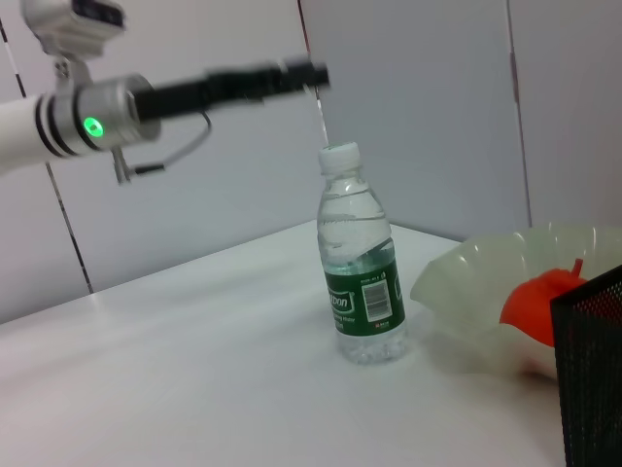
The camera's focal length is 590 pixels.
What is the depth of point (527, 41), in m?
0.551
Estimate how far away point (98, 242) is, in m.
0.817
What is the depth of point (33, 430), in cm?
49.1
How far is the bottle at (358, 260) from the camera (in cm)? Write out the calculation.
True size: about 17.5 cm
Endpoints: (338, 146), (377, 362)
Size in pixels = sqrt((377 - 338)^2 + (362 - 146)^2) = 219 px
Depth = focal length * true size / size in pixels = 590 * 17.5 / 219 = 47.1 cm
